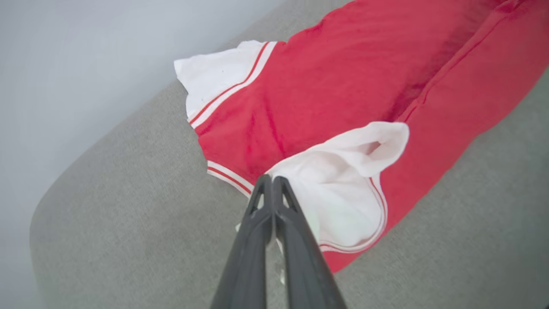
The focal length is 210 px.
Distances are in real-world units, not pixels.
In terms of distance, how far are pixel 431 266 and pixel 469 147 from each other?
0.454 feet

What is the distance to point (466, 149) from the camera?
0.229m

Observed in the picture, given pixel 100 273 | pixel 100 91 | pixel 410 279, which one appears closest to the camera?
pixel 410 279

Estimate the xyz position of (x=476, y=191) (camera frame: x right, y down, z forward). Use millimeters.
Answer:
(217, 48, 214)

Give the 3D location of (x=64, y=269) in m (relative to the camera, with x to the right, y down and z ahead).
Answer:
(-0.303, 0.178, 0.284)

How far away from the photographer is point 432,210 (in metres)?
0.213

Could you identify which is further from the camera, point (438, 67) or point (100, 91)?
point (100, 91)

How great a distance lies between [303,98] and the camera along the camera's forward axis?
27.8 centimetres

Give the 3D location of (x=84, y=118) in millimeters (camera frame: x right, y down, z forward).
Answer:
(-372, -56, 402)

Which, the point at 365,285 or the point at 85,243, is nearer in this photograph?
the point at 365,285

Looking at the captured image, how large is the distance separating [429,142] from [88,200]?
478mm

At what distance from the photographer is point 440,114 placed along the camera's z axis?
0.793 feet

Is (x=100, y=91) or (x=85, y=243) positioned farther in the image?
(x=100, y=91)

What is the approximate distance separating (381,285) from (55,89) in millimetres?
545

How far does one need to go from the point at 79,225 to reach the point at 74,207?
38 millimetres

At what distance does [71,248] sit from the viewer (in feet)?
0.962

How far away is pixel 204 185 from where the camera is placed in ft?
0.897

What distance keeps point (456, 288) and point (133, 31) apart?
21.66 inches

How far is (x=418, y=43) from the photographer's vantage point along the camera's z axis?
0.293 metres

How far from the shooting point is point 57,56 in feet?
1.005

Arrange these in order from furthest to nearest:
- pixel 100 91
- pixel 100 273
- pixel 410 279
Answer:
1. pixel 100 91
2. pixel 100 273
3. pixel 410 279

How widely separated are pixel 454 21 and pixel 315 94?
243mm

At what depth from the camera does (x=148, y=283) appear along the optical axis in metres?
0.242
